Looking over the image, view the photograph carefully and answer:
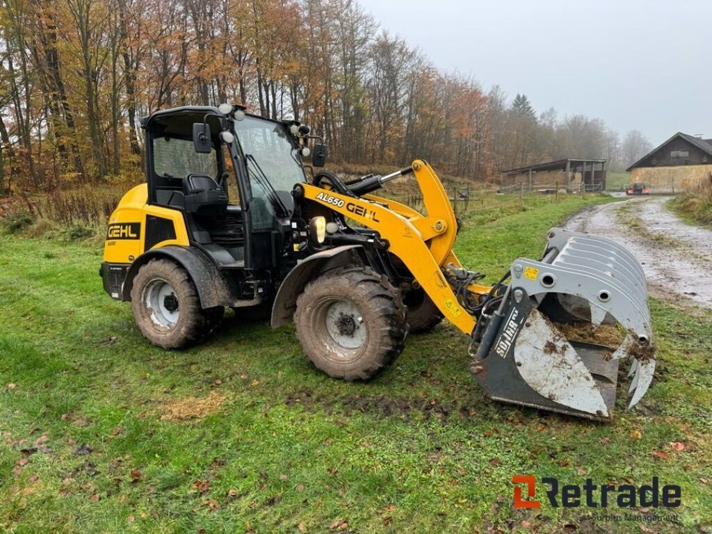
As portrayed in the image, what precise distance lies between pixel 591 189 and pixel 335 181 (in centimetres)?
4892

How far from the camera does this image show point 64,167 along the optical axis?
69.4 ft

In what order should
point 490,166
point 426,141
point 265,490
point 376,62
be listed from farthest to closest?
point 490,166, point 426,141, point 376,62, point 265,490

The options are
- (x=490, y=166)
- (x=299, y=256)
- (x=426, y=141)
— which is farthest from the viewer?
(x=490, y=166)

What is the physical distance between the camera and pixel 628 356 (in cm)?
313

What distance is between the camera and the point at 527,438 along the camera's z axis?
3.25 metres

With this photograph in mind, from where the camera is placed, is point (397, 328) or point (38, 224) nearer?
point (397, 328)

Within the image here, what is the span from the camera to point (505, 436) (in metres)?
3.29

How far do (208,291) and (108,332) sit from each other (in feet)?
6.31

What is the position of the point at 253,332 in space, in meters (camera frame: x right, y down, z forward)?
(-1.24, 0.78, 5.71)

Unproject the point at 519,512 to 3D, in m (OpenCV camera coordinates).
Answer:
(0.90, 1.35, 2.61)

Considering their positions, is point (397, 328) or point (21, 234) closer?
point (397, 328)

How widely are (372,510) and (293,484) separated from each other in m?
0.54

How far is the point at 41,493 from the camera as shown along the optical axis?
291 centimetres

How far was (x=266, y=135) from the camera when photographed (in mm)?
5156

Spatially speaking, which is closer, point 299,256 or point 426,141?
point 299,256

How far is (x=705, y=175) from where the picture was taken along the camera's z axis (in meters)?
25.2

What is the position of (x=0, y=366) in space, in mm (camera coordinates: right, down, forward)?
(-3568, 1001, 4758)

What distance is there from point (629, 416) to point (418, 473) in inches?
65.6

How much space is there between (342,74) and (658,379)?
1273 inches

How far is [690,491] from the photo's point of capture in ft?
8.75

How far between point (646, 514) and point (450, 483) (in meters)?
1.04

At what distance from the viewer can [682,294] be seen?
711 cm
